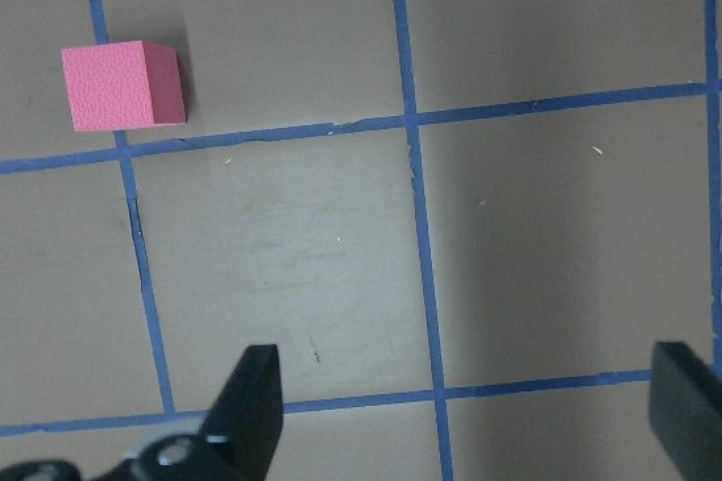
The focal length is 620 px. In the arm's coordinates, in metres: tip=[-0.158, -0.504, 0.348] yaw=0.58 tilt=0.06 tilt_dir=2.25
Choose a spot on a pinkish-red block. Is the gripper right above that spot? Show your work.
Pinkish-red block: pixel (124, 86)
Where the gripper would land: (447, 187)
Gap right in the picture ~ -0.232 m
Gap up in the picture ~ 0.085 m
Picture right, in the arm's axes = (cos(yaw), sin(yaw)) = (cos(0.58), sin(0.58)) = (0.836, 0.548)
Picture up, in the arm's axes = (-sin(yaw), cos(yaw)) = (-0.548, 0.836)
Move = gap right * picture right + gap up * picture up = -0.232 * (0.836, 0.548) + 0.085 * (-0.548, 0.836) = (-0.241, -0.056) m
Target = tip + move = (-0.158, -0.504) + (-0.241, -0.056) = (-0.399, -0.560) m
Length of the move = sqrt((-0.241)**2 + (-0.056)**2) = 0.247 m
Lined up (within 0.02 m)? 0.247 >= 0.02, so no
